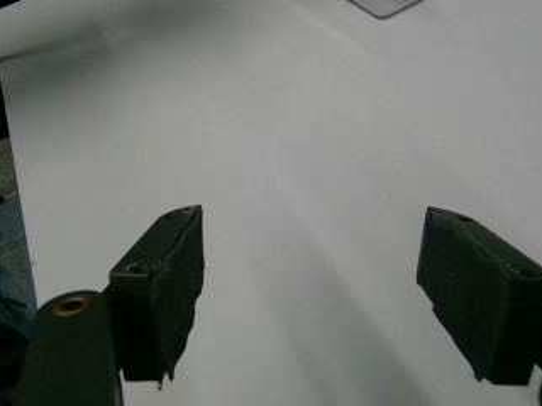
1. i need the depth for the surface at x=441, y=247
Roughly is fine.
approx. 9 cm
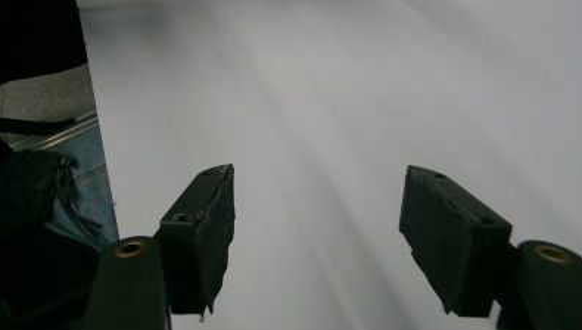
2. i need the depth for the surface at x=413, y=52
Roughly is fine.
approx. 24 cm
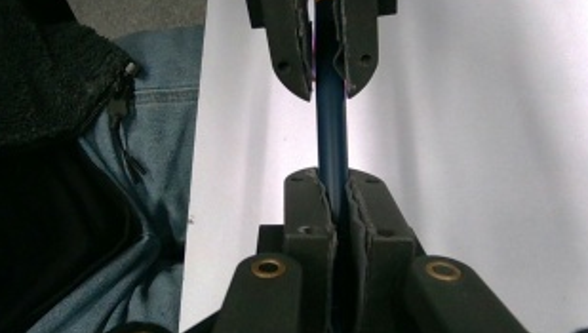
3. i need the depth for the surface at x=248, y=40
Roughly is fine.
approx. 22 cm
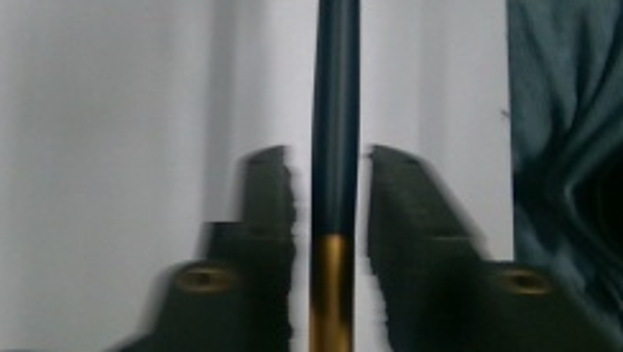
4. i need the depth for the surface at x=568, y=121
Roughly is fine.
approx. 29 cm
